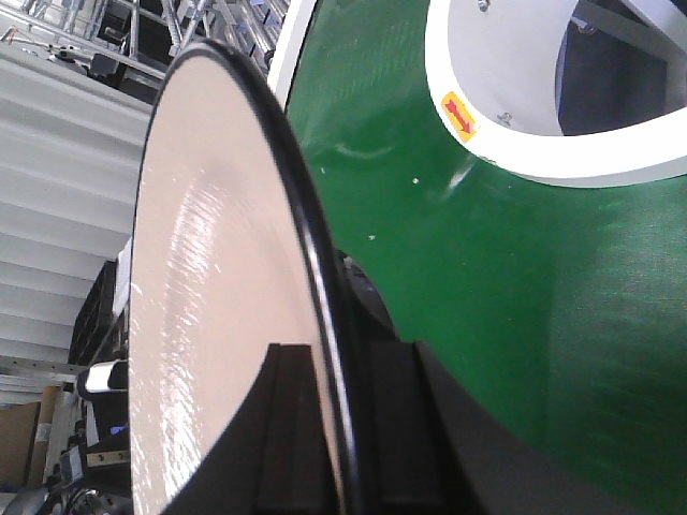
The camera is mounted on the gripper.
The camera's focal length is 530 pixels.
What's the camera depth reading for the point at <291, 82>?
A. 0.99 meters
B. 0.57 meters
A

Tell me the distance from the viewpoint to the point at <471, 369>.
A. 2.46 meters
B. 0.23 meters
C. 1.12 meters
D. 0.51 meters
D

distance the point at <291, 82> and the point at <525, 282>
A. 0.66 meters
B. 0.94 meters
A

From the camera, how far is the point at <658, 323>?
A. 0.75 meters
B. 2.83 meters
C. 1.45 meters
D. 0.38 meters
D

